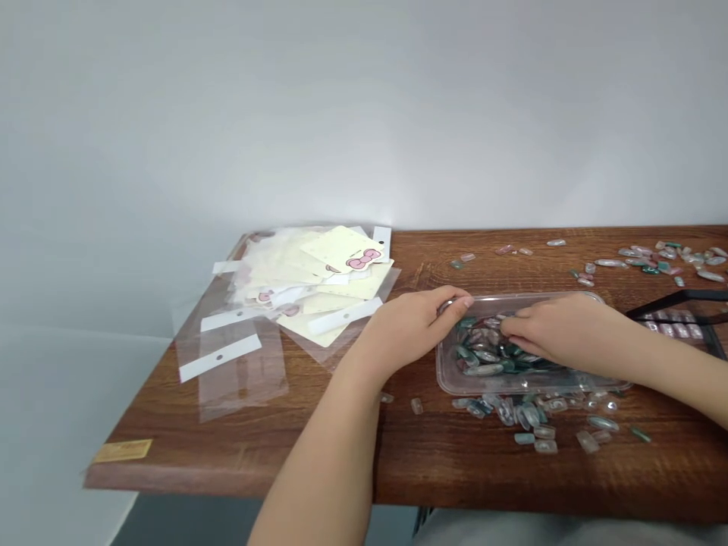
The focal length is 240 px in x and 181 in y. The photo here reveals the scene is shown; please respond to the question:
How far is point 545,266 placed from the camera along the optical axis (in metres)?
0.263

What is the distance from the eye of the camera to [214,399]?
337 mm

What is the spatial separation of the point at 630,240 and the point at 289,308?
0.488 metres

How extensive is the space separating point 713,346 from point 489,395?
0.247m

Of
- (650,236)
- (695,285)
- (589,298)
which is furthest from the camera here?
(650,236)

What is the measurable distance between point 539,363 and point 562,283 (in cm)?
13.4

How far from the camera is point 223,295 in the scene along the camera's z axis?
1.316 feet

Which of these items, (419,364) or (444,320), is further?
(419,364)

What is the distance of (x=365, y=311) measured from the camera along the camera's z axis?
316mm

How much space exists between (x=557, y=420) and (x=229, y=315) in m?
0.411

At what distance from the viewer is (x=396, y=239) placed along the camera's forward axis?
37.7 cm

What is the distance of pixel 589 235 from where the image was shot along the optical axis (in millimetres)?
260

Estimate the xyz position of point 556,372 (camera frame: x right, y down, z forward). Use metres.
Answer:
(0.184, 0.133, 0.191)

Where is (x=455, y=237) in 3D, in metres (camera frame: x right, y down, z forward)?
(0.131, -0.071, 0.339)

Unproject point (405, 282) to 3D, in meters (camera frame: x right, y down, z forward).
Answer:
(0.056, 0.016, 0.331)

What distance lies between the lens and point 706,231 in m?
0.194

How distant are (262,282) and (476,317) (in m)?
0.268

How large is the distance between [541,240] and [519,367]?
0.227 metres

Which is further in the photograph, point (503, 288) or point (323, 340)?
point (323, 340)

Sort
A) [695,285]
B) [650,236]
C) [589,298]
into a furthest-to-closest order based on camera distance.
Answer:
[650,236]
[695,285]
[589,298]

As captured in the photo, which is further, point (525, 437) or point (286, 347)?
point (286, 347)

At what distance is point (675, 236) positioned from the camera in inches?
8.18

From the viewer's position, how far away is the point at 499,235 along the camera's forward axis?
31.3 centimetres
